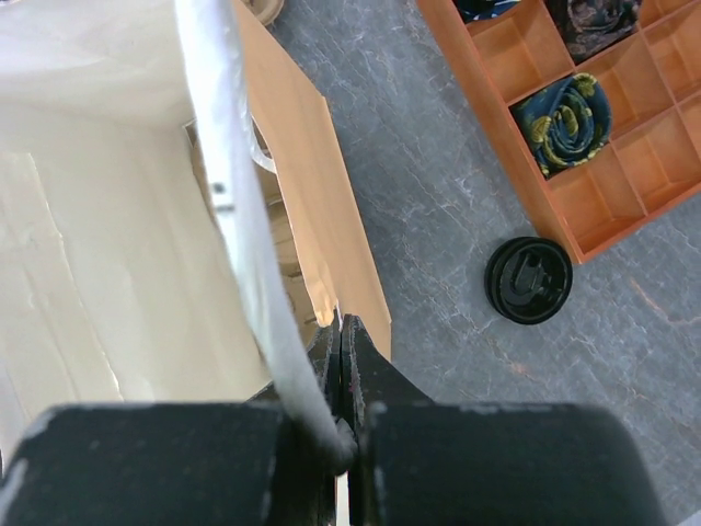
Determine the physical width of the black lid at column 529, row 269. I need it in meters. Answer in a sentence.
That'd be about 0.091 meters.
